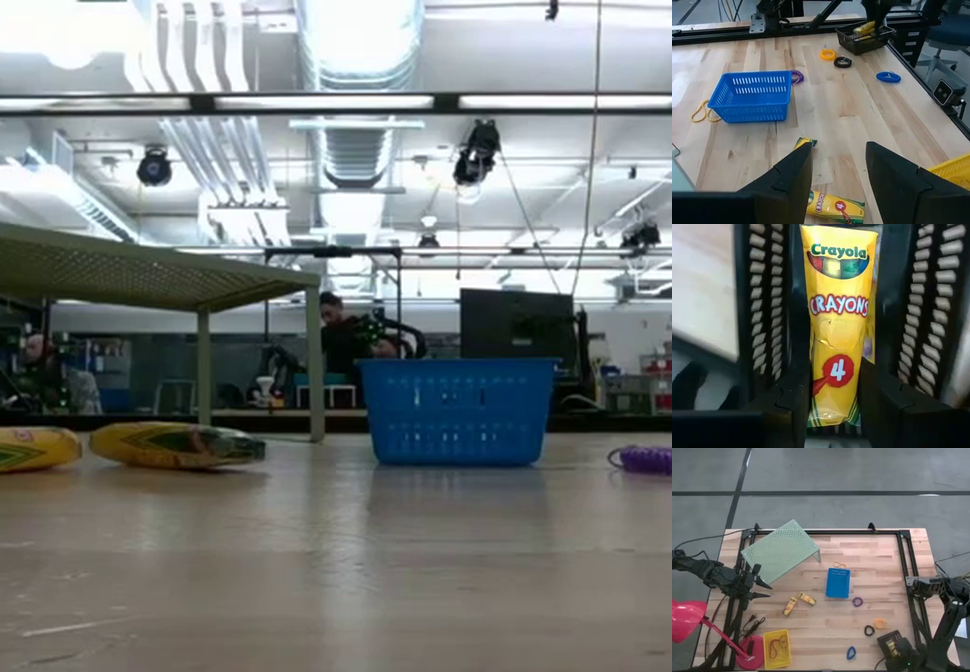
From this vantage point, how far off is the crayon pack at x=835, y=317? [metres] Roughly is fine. 0.09 m
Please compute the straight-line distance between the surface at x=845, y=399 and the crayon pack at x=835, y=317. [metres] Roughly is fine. 0.04 m
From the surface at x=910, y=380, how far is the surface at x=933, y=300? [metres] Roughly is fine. 0.06 m
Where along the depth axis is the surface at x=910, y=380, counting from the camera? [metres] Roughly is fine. 0.15 m
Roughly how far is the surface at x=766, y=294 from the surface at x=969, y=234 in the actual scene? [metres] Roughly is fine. 0.11 m
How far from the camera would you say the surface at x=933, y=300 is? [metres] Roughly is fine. 0.12 m
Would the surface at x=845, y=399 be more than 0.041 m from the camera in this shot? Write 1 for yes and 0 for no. 1
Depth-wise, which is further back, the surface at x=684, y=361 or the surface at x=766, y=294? The surface at x=684, y=361
